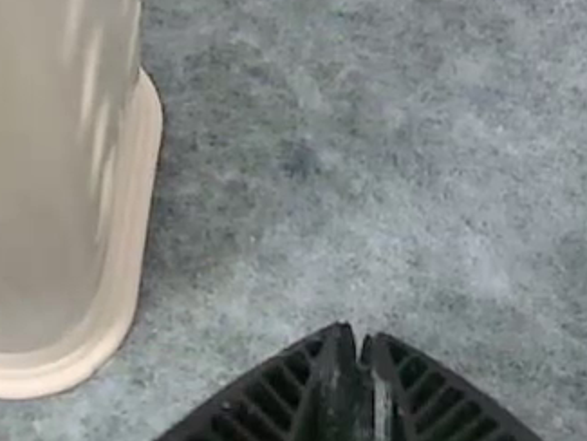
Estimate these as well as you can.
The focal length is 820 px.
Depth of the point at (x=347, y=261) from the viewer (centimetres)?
about 17.4cm
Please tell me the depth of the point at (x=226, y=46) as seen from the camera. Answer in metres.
about 0.187m
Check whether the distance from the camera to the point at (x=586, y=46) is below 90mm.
no
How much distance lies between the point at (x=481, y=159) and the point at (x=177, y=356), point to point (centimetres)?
about 8.0cm
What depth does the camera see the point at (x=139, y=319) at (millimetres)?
about 165mm
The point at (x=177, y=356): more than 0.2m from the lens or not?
no
